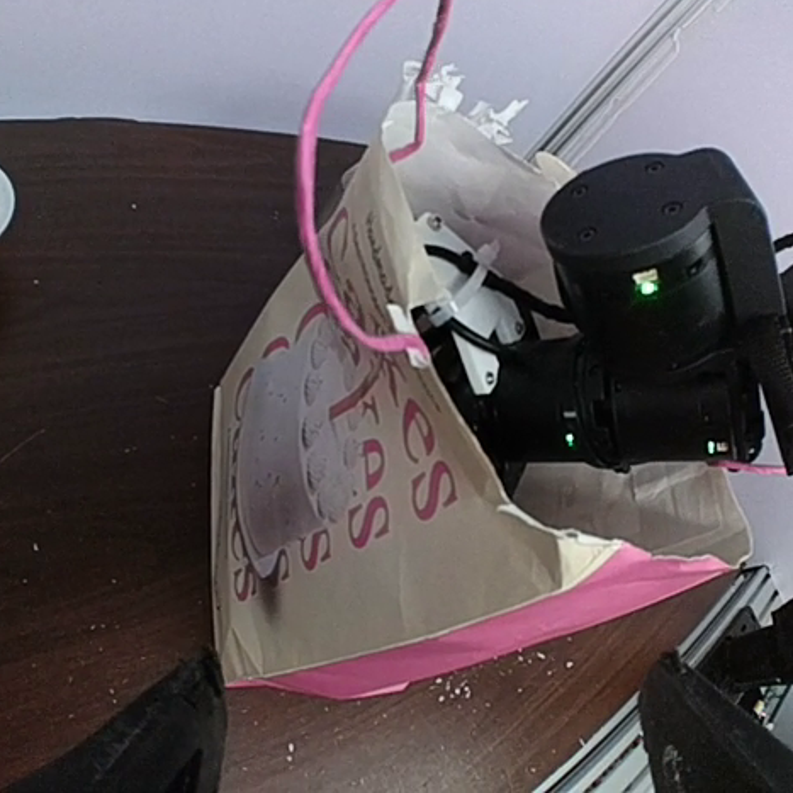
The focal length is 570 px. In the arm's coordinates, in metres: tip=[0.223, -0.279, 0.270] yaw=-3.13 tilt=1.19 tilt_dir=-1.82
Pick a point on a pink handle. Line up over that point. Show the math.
Pink handle: pixel (391, 343)
Going straight down, the gripper lands at: (190, 737)
Offset right in the picture ≈ -0.006 m (measured in the arm's xy plane; from this camera angle, the point appears right of the landing spot)
Offset up in the picture ≈ 0.096 m
Picture right, in the arm's axes = (cos(yaw), sin(yaw)) = (cos(-3.13), sin(-3.13)) = (-1.000, -0.012)
Picture up, in the arm's axes = (-sin(yaw), cos(yaw)) = (0.012, -1.000)
Move = offset right · picture right + offset up · picture up = -0.006 · (-1.000, -0.012) + 0.096 · (0.012, -1.000) = (0.007, -0.096) m
Goal = tip + move = (0.223, -0.279) + (0.007, -0.096) = (0.230, -0.375) m
Distance to move = √(0.007² + (-0.096)²) = 0.096 m
Already lined up (within 0.02 m)? 0.096 ≥ 0.02, so no
